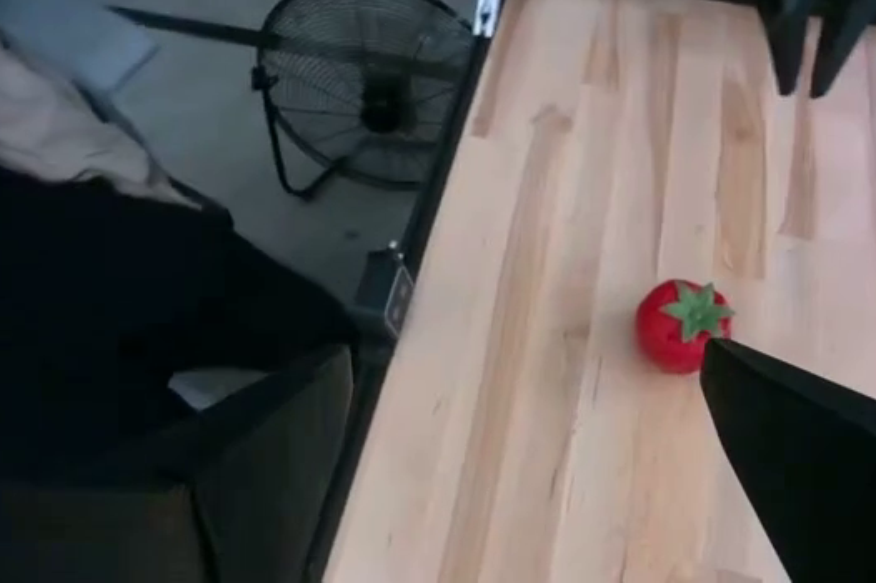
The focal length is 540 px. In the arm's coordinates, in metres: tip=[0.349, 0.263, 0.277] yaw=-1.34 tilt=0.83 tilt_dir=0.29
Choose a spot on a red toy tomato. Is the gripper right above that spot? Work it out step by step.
Red toy tomato: at (681, 313)
Where the gripper would land: (529, 496)
Offset right in the picture ≈ 0.103 m
Offset up in the picture ≈ 0.108 m
Picture right, in the arm's axes = (cos(yaw), sin(yaw)) = (cos(-1.34), sin(-1.34)) = (0.229, -0.973)
Picture up, in the arm's axes = (-sin(yaw), cos(yaw)) = (0.973, 0.229)
Move = offset right × picture right + offset up × picture up = 0.103 × (0.229, -0.973) + 0.108 × (0.973, 0.229) = (0.129, -0.075) m
Goal = tip + move = (0.349, 0.263) + (0.129, -0.075) = (0.478, 0.188) m
Distance to move = √(0.129² + (-0.075)²) = 0.149 m
Lined up (within 0.02 m)? 0.149 ≥ 0.02, so no
